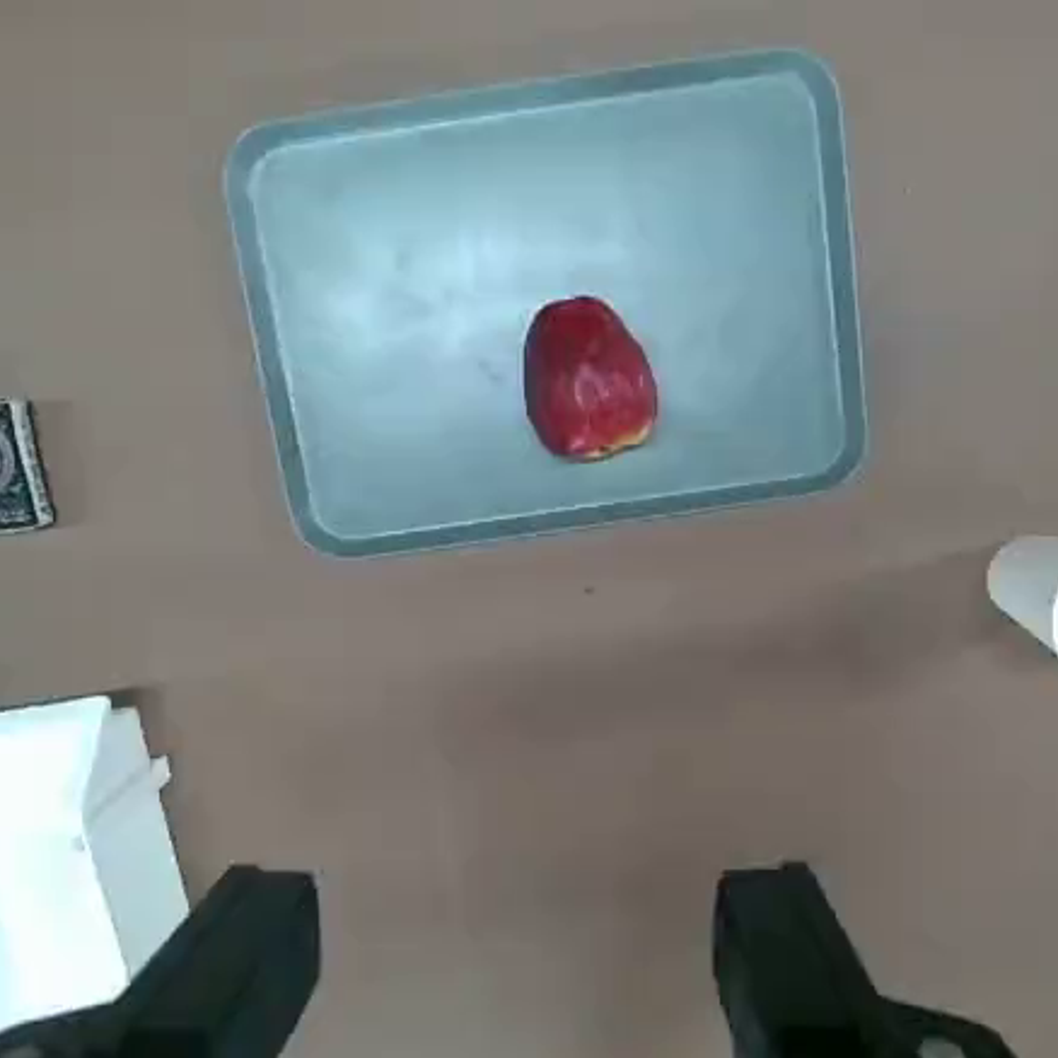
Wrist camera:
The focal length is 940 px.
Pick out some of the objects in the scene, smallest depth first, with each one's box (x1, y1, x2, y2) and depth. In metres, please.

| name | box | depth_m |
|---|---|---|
| red apple | [524, 297, 657, 461] | 0.479 |
| blue-gray tray | [225, 51, 867, 556] | 0.541 |

